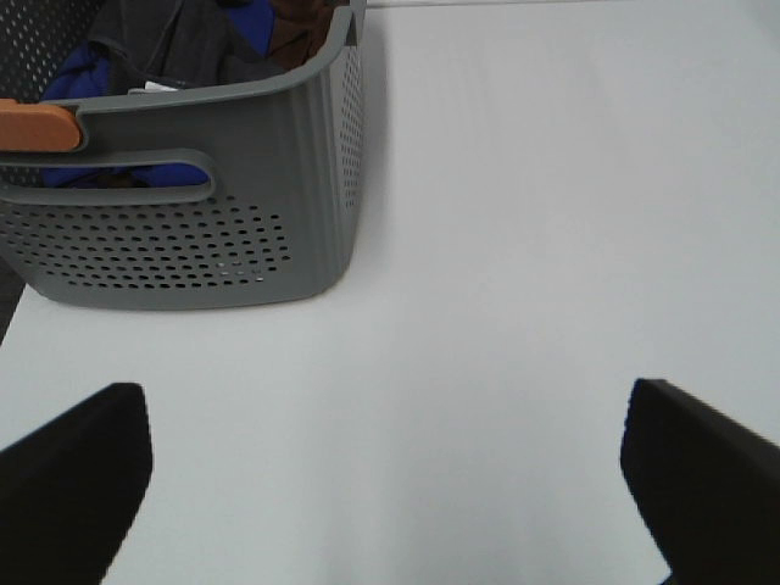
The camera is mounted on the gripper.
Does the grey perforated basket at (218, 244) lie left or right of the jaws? left
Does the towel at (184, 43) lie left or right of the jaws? left
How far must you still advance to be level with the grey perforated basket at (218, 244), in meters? 0.243
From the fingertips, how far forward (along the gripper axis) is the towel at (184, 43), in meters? 0.406
